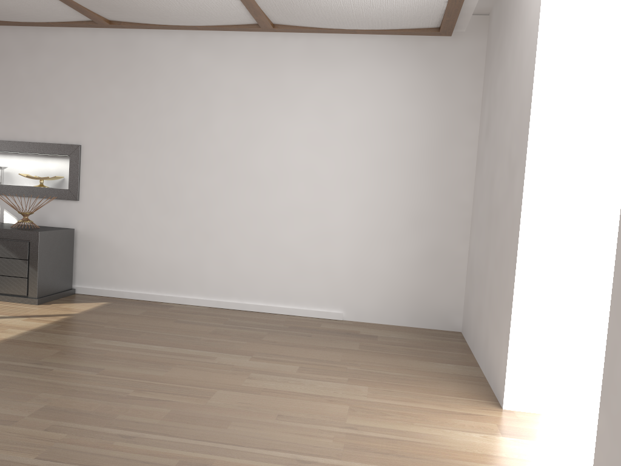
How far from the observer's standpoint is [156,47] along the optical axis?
4.76m

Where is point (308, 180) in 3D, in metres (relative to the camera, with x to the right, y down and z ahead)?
(-0.01, -0.45, 4.63)

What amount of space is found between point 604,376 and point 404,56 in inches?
135

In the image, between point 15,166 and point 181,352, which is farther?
point 15,166

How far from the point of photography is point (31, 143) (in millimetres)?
4968

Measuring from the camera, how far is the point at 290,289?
15.4 feet

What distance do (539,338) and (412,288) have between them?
5.90 ft

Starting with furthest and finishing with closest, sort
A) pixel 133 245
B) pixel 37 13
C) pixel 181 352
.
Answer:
pixel 133 245 → pixel 37 13 → pixel 181 352

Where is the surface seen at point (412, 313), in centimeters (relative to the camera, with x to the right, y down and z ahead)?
(86, 68, 456)

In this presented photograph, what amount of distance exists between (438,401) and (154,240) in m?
3.01

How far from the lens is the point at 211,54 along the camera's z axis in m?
4.69

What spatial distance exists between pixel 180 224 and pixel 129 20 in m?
1.74

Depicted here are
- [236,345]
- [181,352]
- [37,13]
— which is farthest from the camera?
[37,13]

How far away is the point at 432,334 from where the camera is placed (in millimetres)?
4350

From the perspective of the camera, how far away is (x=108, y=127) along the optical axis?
16.0 ft

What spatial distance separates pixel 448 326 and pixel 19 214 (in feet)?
13.3

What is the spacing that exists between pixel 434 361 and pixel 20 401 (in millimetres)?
2441

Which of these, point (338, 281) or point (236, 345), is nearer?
point (236, 345)

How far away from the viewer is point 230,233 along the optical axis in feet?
15.6

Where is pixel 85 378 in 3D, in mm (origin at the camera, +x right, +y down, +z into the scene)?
(-1196, 774, 2855)

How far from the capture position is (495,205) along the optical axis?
11.3 ft

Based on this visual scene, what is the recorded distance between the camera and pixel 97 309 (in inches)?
174

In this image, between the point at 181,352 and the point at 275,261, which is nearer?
the point at 181,352
